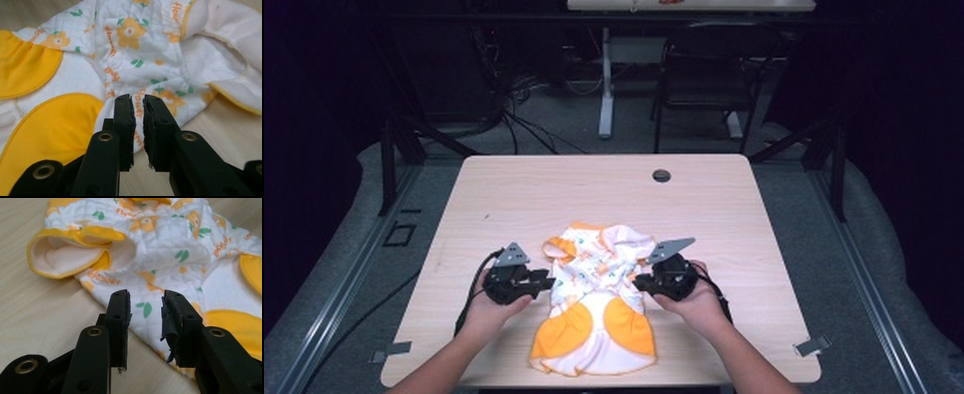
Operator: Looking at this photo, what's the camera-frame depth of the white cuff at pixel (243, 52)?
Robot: Roughly 17.9cm
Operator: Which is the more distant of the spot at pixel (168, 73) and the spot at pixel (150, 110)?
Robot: The spot at pixel (168, 73)
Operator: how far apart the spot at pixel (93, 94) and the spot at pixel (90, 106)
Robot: Roughly 1.5cm
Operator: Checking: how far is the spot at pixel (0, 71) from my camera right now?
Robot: Roughly 17.6cm
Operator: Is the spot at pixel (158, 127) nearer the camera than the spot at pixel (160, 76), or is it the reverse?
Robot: The spot at pixel (158, 127)
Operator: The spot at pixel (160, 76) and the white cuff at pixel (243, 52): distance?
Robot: Roughly 9.3cm
